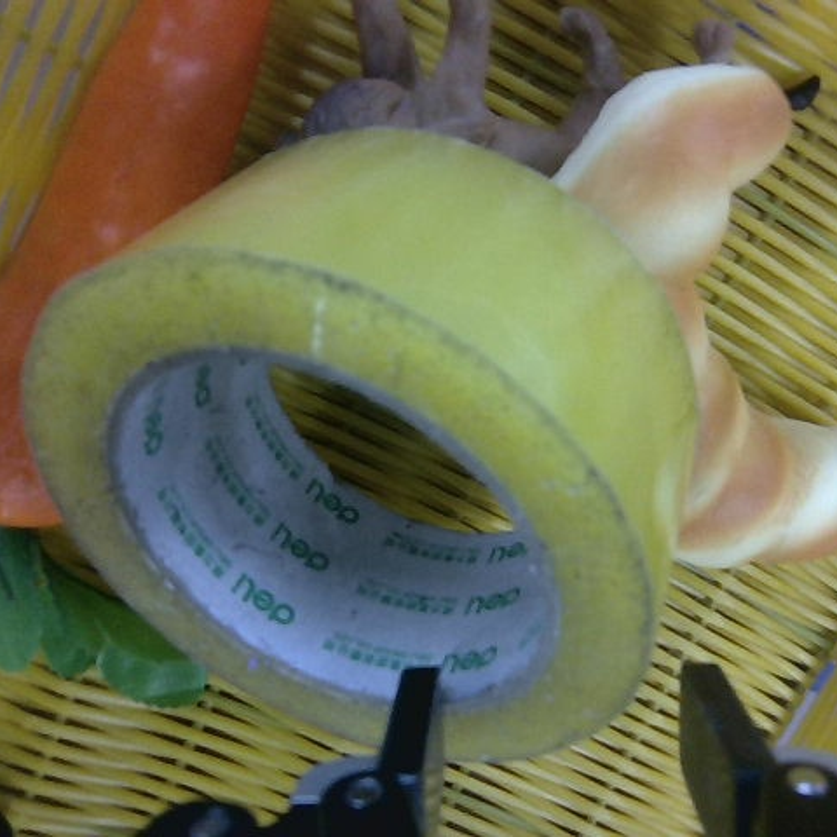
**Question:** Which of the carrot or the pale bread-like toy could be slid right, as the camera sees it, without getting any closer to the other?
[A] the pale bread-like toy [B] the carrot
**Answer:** A

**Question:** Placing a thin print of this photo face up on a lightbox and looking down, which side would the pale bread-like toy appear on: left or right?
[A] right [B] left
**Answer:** A

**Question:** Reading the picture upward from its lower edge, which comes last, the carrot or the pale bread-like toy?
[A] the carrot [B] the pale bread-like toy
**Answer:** A

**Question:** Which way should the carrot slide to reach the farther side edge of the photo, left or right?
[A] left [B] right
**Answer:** B

